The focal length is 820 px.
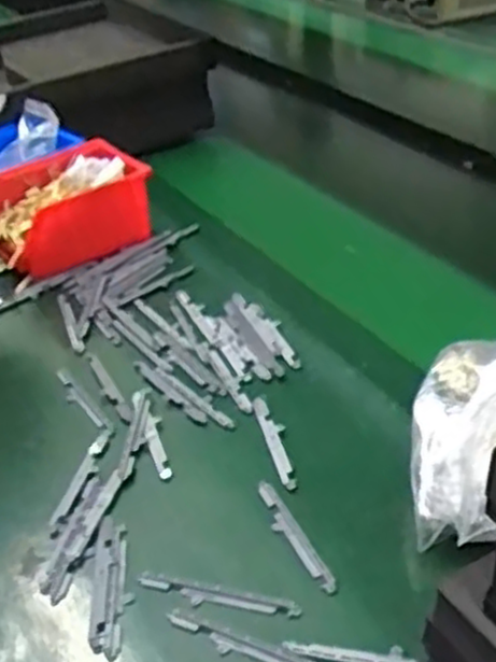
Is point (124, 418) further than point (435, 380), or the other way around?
point (124, 418)

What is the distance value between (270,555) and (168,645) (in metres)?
0.08

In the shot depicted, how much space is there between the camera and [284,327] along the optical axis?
66.8cm

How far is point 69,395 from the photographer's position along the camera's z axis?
0.61 m

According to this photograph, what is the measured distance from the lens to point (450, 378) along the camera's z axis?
0.50 meters

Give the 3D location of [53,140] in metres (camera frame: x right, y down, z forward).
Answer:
(-0.193, -0.187, 0.829)

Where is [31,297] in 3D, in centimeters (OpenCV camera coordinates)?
(-19.3, -3.0, 73.4)

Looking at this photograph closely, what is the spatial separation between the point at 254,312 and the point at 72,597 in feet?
0.98

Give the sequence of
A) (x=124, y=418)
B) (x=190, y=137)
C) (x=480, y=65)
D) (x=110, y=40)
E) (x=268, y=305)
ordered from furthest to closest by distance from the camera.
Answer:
(x=480, y=65)
(x=110, y=40)
(x=190, y=137)
(x=268, y=305)
(x=124, y=418)

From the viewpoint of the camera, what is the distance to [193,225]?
0.81m

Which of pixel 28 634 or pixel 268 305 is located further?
pixel 268 305

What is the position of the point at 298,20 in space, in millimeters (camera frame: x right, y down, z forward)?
(108, -666, 1861)

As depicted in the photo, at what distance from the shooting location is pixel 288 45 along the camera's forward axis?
208.0 centimetres

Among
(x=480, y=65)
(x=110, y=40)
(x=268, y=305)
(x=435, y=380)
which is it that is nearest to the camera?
(x=435, y=380)

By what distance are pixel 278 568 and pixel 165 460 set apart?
0.12 m

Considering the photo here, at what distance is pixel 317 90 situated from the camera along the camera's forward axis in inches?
42.40

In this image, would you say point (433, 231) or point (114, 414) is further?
point (433, 231)

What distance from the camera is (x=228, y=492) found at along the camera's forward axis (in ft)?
1.69

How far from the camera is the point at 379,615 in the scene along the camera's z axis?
0.43 meters

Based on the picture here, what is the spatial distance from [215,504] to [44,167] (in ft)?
1.44

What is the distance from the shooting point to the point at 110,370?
2.074 ft

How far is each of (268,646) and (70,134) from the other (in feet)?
1.89

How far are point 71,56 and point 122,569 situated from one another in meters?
0.94
